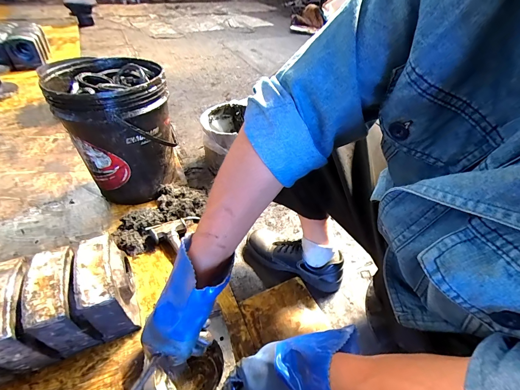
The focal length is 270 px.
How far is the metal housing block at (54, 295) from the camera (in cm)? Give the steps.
Endpoints: (36, 253), (68, 356)
True size ≈ 22.1 cm
Size in pixels = √((68 - 36)² + (356 - 253)²) = 108 px
Distance = focal length × true size / size in pixels = 270 × 22.1 / 108 = 55.2 cm
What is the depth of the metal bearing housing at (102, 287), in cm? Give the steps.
Endpoints: (94, 237), (112, 340)
True size ≈ 22.5 cm
Size in pixels = √((112 - 94)² + (340 - 237)²) = 105 px
Distance = focal length × true size / size in pixels = 270 × 22.5 / 105 = 57.9 cm
